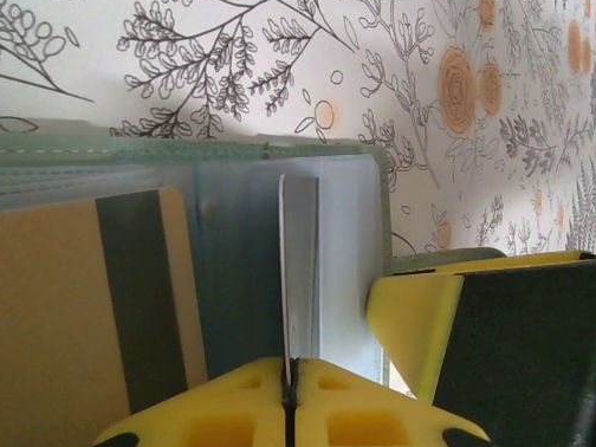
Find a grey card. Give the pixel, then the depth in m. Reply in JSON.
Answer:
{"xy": [298, 271], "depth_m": 0.125}

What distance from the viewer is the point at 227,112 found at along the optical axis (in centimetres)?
11.4

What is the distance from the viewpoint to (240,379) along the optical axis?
0.081 metres

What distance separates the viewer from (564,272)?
10.6 centimetres

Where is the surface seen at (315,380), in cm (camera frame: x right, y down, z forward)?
(0.3, 2.7, 8.1)

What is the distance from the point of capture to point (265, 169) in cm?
11.8

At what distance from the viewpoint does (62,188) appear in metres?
0.081

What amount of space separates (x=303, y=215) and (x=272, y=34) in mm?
50

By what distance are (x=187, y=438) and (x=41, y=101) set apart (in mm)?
64

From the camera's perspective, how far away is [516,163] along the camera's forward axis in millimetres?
272

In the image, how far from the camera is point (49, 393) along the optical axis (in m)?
0.073

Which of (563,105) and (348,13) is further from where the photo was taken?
(563,105)

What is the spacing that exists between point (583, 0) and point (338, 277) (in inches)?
14.57

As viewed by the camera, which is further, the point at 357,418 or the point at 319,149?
the point at 319,149

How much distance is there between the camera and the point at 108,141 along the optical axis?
92 mm

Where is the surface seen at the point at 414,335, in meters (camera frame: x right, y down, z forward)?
(0.031, 0.030, 0.126)

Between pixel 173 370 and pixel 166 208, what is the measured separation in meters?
0.033

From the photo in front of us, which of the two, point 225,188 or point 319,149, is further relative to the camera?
point 319,149

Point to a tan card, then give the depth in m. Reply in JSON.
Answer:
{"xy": [4, 342], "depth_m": 0.068}
